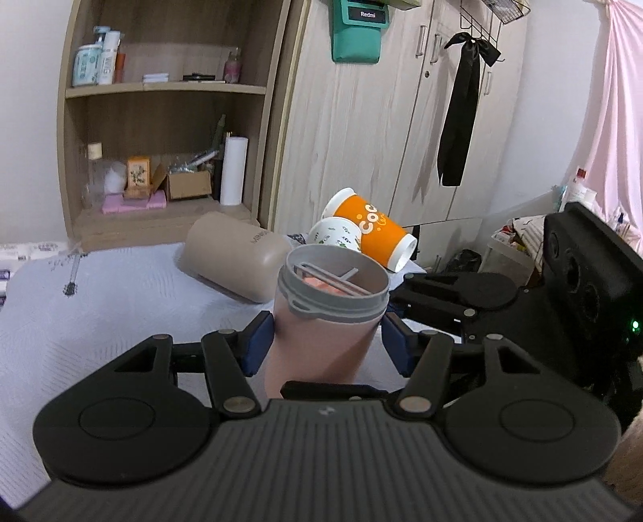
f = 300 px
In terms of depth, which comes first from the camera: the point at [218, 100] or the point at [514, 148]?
The point at [218, 100].

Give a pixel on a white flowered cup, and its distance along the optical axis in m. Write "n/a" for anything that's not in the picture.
[337, 235], 0.378 m

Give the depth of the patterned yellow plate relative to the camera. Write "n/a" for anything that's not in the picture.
n/a

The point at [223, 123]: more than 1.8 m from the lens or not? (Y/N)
N.

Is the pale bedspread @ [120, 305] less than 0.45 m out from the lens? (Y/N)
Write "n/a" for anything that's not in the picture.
Y.

